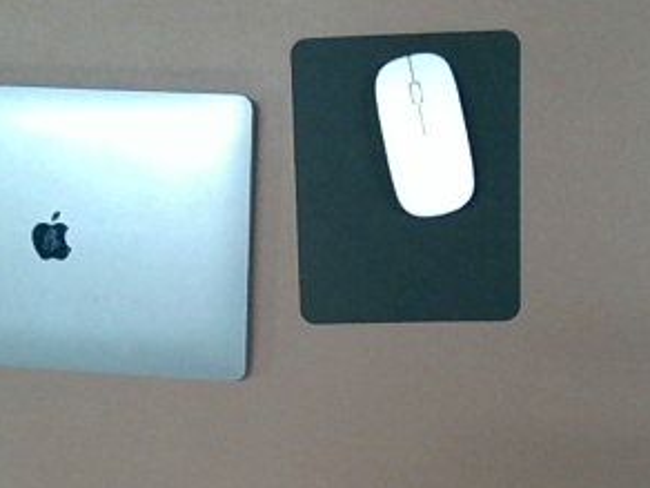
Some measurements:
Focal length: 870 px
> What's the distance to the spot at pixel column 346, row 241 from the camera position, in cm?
64.8 centimeters
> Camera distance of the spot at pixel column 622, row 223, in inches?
24.7 inches
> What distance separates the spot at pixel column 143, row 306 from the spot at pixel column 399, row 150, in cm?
22.6 centimeters
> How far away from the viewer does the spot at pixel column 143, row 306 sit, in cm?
66.0 centimeters
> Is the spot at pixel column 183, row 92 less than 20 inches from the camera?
no
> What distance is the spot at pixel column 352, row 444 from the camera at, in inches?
25.9 inches
